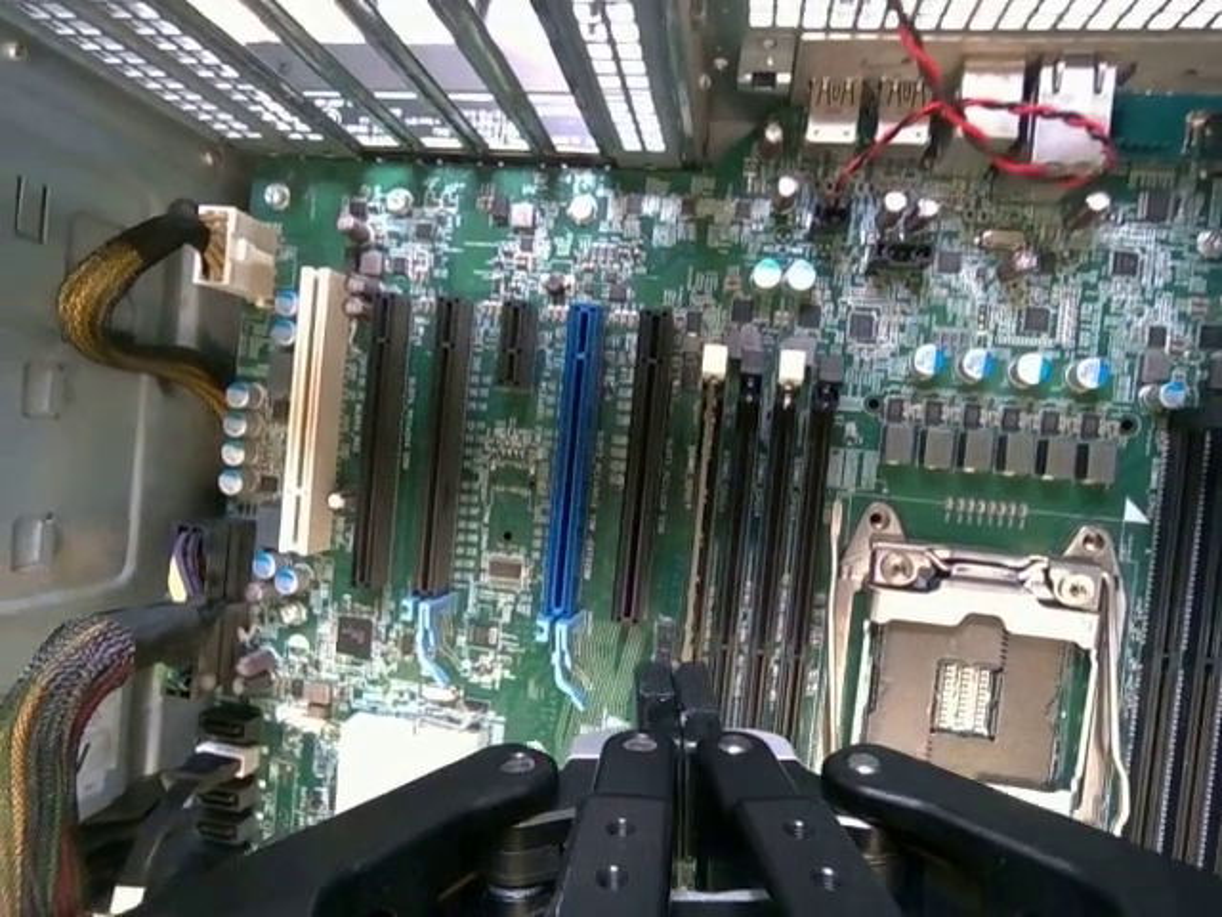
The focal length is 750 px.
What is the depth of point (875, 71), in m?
0.190
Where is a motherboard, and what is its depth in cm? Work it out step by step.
Pixel: (569, 428)
Edges: (220, 482), (1205, 473)
Span in the image = √((1205 − 220)² + (482 − 473)²) = 985 px
Real span ≈ 28.2 cm
Distance = focal length × real span ÷ span in the image = 750 × 28.2 ÷ 985 = 21.5 cm
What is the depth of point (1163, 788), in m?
0.198
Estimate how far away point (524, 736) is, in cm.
22.9
